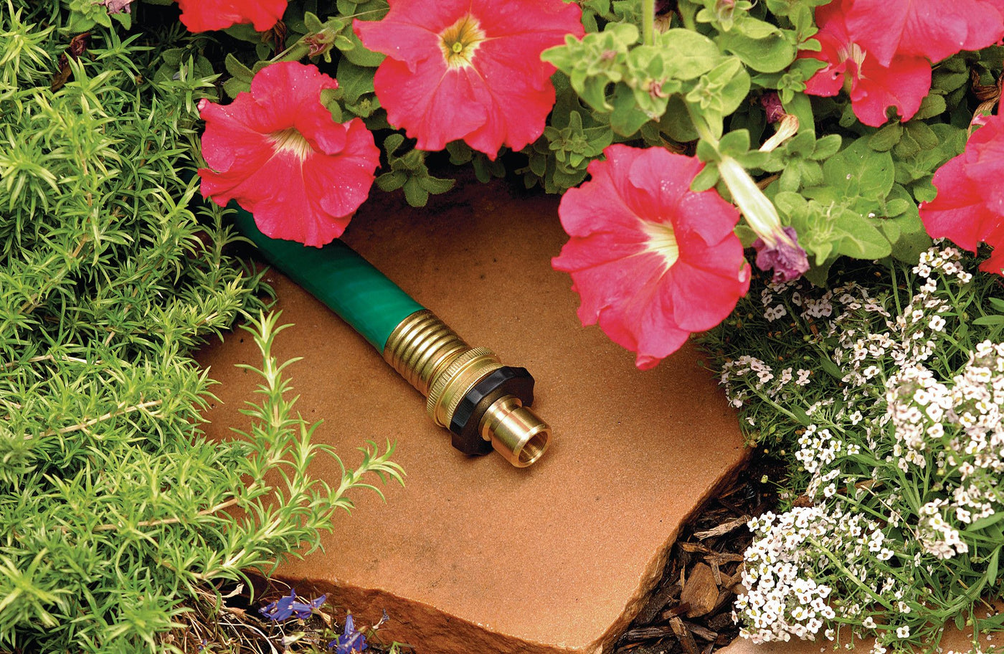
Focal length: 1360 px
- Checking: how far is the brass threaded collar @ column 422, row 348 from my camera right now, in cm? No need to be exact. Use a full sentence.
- The brass threaded collar @ column 422, row 348 appears at a camera distance of 61cm.
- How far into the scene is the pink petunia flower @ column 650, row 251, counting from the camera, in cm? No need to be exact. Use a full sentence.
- Along the camera's viewing axis, the pink petunia flower @ column 650, row 251 is 52cm out.
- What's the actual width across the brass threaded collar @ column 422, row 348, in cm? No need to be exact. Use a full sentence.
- A grasp on the brass threaded collar @ column 422, row 348 requires a jaw opening of about 3cm.
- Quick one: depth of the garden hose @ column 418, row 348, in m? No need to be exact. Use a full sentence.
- The estimated depth of the garden hose @ column 418, row 348 from the camera is 0.61m.
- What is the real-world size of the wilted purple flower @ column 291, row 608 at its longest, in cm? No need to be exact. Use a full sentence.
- The longest visible dimension of the wilted purple flower @ column 291, row 608 is 3cm.
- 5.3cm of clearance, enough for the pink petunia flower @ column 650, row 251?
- no
